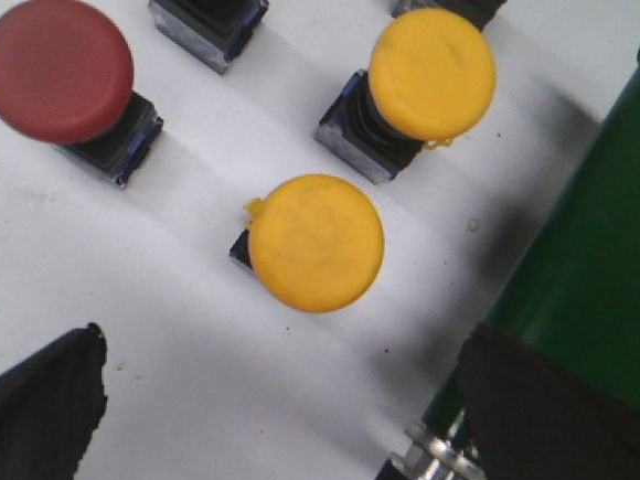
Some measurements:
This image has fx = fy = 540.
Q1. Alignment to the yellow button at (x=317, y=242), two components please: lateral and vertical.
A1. 0.9 centimeters to the right; 1.9 centimeters up

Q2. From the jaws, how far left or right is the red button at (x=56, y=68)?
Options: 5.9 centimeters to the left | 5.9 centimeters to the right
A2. 5.9 centimeters to the left

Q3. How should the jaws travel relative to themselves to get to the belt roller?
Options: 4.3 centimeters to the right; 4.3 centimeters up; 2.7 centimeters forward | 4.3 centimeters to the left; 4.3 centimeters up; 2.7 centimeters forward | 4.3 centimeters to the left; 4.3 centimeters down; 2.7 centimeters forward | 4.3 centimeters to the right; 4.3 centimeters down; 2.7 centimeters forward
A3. 4.3 centimeters to the right; 4.3 centimeters down; 2.7 centimeters forward

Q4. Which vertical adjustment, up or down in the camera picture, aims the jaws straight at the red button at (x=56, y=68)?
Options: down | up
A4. up

